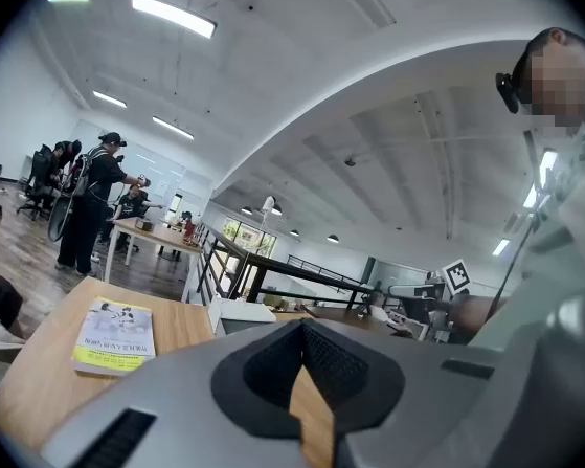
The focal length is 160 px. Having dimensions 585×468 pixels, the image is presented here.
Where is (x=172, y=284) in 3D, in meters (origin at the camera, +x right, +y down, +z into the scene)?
(-1.900, 0.775, 2.086)

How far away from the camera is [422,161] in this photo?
7.628 ft

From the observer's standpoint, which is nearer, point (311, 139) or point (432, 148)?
point (432, 148)

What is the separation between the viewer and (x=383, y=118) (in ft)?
6.591

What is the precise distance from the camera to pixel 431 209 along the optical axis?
3.410m

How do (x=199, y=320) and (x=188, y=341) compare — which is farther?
(x=199, y=320)

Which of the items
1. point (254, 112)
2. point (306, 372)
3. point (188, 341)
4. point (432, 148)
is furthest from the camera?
point (254, 112)

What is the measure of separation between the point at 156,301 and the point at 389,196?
4838mm

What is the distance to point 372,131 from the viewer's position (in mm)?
2359

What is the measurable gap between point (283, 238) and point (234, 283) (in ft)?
22.226

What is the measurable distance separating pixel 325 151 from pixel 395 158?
1.533 meters

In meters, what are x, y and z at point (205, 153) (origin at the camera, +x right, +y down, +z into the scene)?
(-2.881, -2.684, 4.586)

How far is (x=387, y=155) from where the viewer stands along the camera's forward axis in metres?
2.688

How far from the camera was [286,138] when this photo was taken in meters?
1.482

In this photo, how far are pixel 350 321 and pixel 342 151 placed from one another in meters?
3.332

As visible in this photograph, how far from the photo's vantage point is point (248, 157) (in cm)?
215.6

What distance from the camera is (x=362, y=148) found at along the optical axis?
285.6cm

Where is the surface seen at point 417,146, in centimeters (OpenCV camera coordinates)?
(213.4, -154.8, 210.0)

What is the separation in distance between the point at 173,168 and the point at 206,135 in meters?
1.425

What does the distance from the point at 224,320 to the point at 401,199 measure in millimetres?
4732

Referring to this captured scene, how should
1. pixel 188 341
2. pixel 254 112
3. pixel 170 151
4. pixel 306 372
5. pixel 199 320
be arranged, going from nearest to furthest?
pixel 188 341, pixel 306 372, pixel 199 320, pixel 254 112, pixel 170 151

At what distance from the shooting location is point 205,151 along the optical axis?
4.571m

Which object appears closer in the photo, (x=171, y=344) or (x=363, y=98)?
(x=171, y=344)
